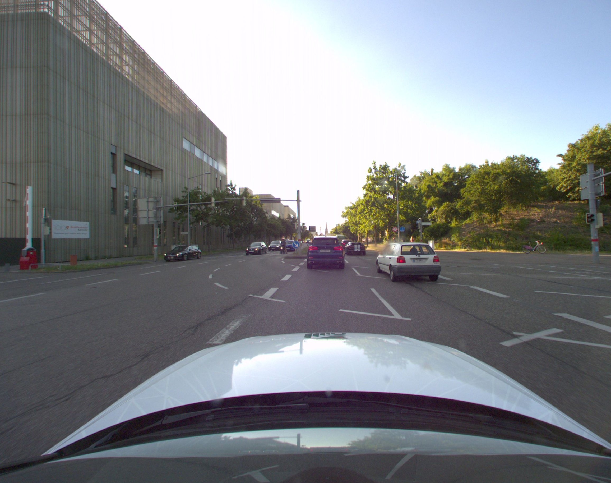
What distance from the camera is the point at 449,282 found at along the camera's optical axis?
8.52 m

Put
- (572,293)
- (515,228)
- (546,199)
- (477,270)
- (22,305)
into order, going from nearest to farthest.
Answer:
1. (572,293)
2. (22,305)
3. (477,270)
4. (515,228)
5. (546,199)

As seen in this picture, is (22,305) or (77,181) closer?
(22,305)

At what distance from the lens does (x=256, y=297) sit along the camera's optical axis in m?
7.13

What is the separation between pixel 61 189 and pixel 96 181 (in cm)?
391

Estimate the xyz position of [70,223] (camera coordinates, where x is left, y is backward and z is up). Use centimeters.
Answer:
(2169, -2536, 167)

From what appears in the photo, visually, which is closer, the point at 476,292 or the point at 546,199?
the point at 476,292

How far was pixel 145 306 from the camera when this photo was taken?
665 centimetres

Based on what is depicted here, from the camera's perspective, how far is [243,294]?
7.45 meters

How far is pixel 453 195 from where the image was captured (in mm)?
45615

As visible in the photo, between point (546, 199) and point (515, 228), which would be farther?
point (546, 199)

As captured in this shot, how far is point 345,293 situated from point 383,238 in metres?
68.9

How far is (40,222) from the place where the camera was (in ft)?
76.7

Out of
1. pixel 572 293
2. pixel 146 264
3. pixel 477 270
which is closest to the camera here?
pixel 572 293

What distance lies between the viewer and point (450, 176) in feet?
142

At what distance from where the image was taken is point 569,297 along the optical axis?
5947 millimetres

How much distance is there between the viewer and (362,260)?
18.7 m

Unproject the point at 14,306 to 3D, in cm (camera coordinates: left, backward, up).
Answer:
(779, -749, -171)

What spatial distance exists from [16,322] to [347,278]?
8823 mm

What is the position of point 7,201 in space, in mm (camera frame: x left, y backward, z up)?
(24941, -23256, 3363)

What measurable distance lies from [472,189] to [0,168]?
159 feet

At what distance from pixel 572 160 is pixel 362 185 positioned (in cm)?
2652

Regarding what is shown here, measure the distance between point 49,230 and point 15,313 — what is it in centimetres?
1768
